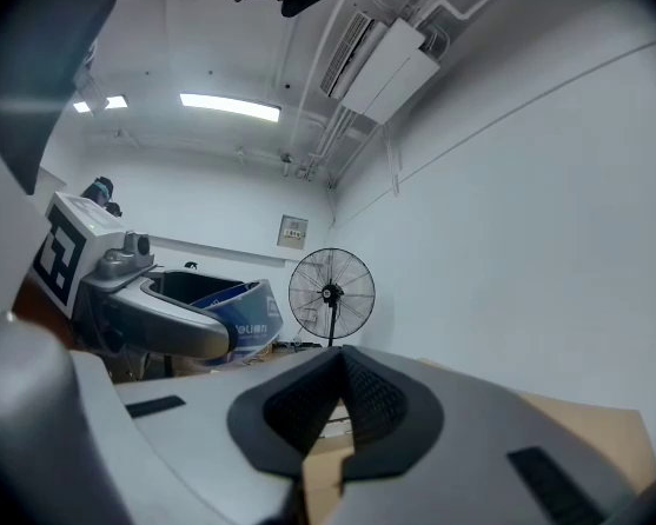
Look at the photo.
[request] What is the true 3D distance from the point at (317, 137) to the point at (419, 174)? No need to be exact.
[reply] ~1.7 m
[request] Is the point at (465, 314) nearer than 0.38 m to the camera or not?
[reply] no
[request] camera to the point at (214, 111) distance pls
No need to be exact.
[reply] ~1.8 m
